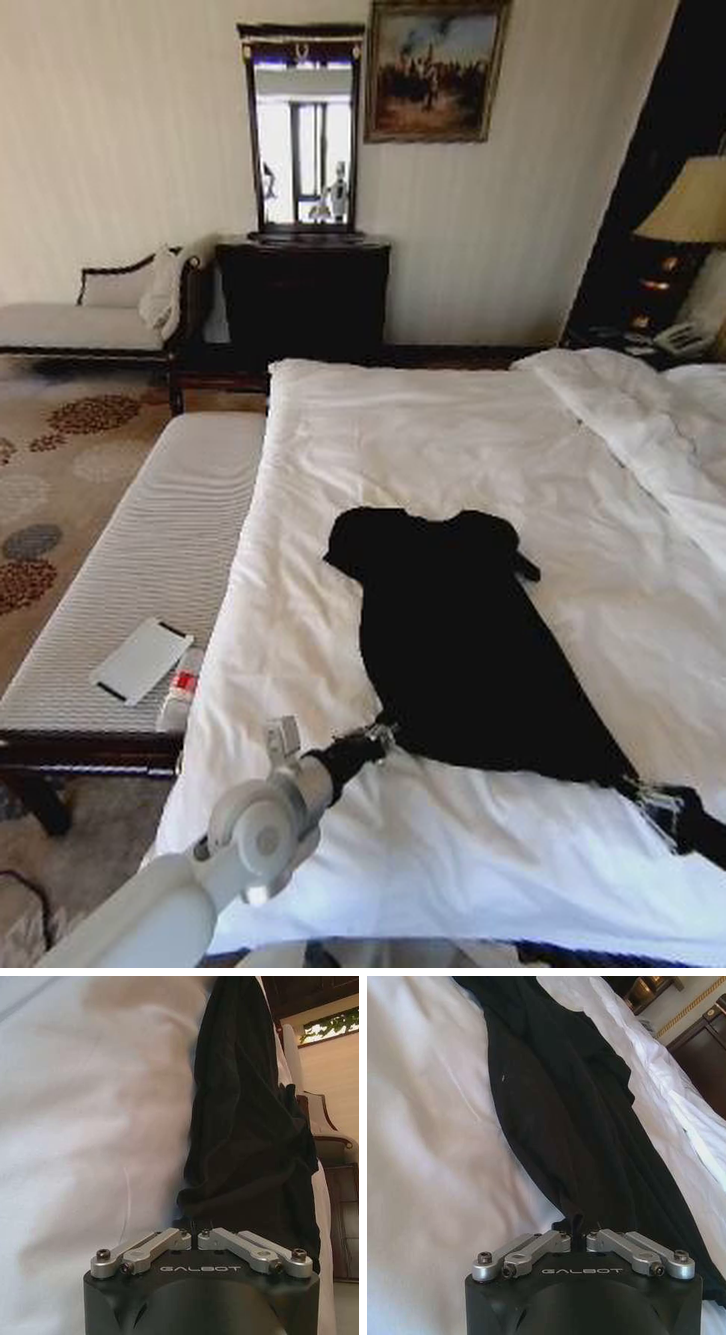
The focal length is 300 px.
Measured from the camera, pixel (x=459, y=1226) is 18 cm away.
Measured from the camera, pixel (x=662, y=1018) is 245 cm away.
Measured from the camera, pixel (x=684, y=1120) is 100 cm away.
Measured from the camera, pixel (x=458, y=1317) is 15 cm away.
